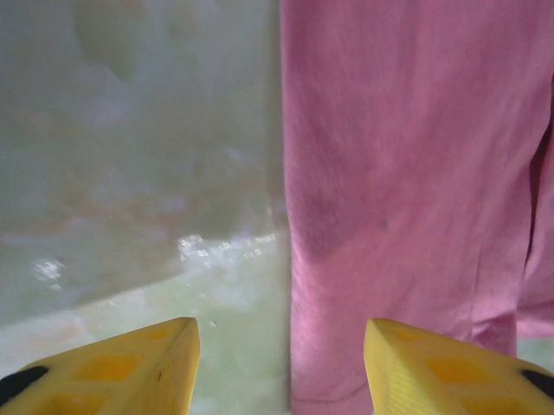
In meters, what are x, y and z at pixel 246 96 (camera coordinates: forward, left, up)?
(0.099, 0.009, 0.032)

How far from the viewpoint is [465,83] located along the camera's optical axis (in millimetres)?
123

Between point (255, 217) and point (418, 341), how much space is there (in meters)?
0.061

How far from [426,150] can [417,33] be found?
0.041m

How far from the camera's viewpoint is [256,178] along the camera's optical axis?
0.109m

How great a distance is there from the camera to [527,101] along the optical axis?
0.140m

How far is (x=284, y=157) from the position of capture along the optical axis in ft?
0.360

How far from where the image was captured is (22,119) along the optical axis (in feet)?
0.267

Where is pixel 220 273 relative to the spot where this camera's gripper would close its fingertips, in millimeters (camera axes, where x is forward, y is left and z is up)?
(21, 20, 7)

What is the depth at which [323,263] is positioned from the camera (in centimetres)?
13.0

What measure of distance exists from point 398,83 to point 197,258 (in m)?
0.089

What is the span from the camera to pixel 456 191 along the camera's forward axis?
0.144 m

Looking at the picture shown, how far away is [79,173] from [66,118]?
0.047 feet

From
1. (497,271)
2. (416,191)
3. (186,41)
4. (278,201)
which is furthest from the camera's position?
(497,271)

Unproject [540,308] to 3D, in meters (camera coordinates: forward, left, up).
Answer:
(0.194, -0.152, -0.058)

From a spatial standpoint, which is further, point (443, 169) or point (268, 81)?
point (443, 169)

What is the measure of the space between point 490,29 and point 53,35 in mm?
136

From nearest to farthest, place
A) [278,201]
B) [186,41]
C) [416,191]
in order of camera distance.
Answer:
[186,41], [278,201], [416,191]

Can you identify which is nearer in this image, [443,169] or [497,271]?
[443,169]

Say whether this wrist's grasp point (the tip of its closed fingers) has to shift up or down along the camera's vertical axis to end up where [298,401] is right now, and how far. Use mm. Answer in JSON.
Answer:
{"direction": "down", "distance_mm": 59}

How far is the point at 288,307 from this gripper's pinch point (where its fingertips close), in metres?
0.039

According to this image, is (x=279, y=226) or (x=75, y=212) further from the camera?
(x=279, y=226)

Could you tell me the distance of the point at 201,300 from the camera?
0.117 meters

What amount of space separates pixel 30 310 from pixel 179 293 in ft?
0.137

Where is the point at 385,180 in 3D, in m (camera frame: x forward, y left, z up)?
(0.127, -0.041, 0.010)

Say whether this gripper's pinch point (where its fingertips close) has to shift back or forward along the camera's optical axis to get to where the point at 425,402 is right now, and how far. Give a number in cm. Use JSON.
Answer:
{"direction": "back", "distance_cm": 3.8}

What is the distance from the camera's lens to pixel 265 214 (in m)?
0.115
